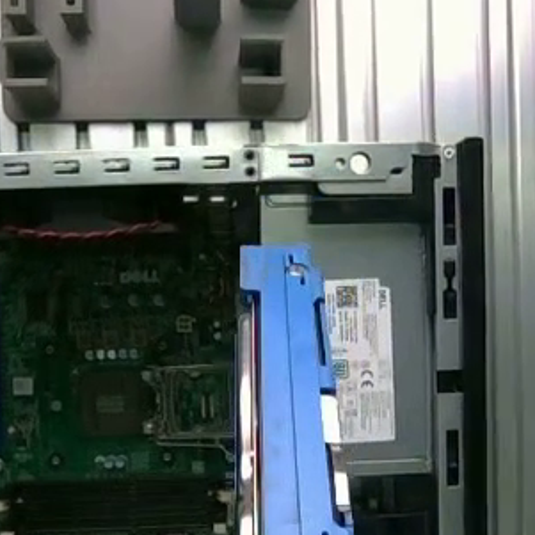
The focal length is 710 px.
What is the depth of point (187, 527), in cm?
47.6
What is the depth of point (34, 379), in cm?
47.0
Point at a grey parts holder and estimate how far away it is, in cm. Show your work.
Location: (135, 29)
Edges: (2, 30), (310, 30)
Apparent size = 310 - 2 = 308 px
Actual size ~ 20.4 cm
Depth = focal length * actual size / apparent size = 710 * 20.4 / 308 = 47.0 cm
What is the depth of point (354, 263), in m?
0.33
